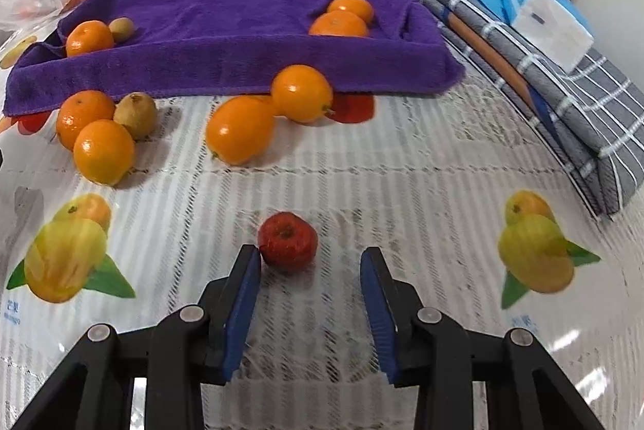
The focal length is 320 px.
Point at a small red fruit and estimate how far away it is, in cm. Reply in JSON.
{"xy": [288, 241], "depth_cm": 11.5}
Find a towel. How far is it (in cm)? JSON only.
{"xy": [217, 25], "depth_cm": 24.3}
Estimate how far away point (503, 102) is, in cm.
20.5
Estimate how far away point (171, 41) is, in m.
0.166
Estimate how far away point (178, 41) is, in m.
0.167
